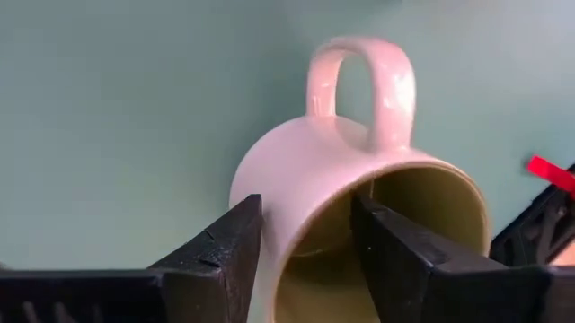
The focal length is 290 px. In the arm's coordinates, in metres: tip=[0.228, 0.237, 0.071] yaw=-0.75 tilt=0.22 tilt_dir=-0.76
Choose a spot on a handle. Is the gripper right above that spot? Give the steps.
Handle: pixel (360, 85)
Where the gripper would land: (279, 149)
Offset right in the picture ~ 0.052 m
Offset up in the picture ~ 0.036 m
Picture right, in the arm's axes = (cos(yaw), sin(yaw)) = (cos(-0.75), sin(-0.75)) = (0.732, -0.682)
Picture up, in the arm's axes = (-sin(yaw), cos(yaw)) = (0.682, 0.732)
Move = offset right * picture right + offset up * picture up = 0.052 * (0.732, -0.682) + 0.036 * (0.682, 0.732) = (0.063, -0.009) m
New position = tip + move = (0.228, 0.237) + (0.063, -0.009) = (0.291, 0.228) m
Distance to move = sqrt(0.063**2 + (-0.009)**2) = 0.064 m
Lined up (within 0.02 m)? 0.064 >= 0.02, so no
